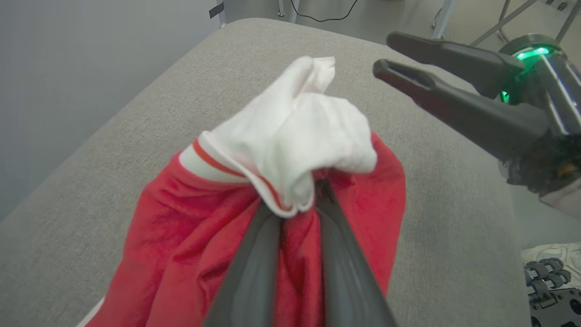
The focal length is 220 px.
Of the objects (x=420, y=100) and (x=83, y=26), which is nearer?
(x=420, y=100)

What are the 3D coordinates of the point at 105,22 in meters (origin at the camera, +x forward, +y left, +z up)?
(0.343, 0.298, 0.217)

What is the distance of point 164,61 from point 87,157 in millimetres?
327

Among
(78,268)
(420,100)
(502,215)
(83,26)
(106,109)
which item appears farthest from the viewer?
(106,109)

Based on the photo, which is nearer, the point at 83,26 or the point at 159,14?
the point at 83,26

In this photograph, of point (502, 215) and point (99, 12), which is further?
point (99, 12)

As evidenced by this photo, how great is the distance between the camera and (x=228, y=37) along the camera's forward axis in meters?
0.425

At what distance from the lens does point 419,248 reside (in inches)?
8.11

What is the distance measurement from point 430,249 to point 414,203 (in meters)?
0.047

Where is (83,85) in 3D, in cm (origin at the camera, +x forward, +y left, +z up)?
(35.6, 34.4, 12.0)

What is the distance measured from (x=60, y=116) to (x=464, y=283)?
0.586 meters

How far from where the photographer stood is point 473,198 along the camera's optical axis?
0.256 metres

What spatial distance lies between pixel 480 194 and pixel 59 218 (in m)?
0.443

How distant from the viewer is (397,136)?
294mm

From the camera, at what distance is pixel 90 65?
35.3 centimetres

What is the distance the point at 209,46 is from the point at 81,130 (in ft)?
0.902

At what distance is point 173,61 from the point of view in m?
0.496

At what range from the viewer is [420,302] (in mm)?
178

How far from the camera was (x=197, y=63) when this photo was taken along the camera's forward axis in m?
0.361

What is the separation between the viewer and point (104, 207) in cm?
19.4

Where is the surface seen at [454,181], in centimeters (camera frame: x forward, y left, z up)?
(26.5, -20.2, -3.1)

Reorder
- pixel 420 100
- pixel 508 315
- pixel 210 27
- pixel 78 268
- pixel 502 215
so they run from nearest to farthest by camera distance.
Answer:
pixel 420 100, pixel 78 268, pixel 508 315, pixel 502 215, pixel 210 27

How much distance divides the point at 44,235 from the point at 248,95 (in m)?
0.252
